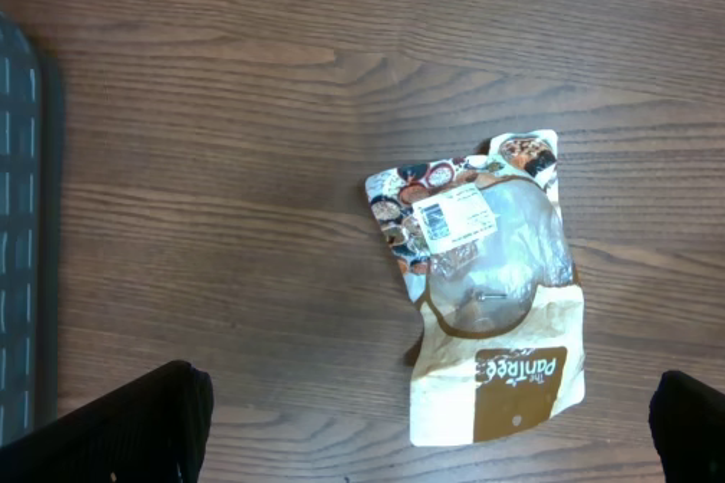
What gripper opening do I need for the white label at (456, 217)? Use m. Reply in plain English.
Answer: It measures about 0.046 metres.
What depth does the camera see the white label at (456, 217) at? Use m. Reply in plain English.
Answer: I'd say 0.317 metres.
